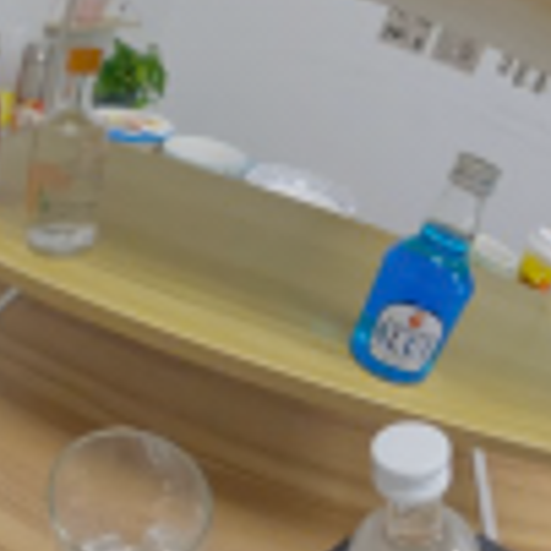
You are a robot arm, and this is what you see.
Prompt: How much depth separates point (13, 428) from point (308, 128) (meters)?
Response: It's 1.6 m farther away.

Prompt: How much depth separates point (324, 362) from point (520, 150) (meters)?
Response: It's 1.6 m farther away.

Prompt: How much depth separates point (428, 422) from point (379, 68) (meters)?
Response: It's 1.6 m farther away.

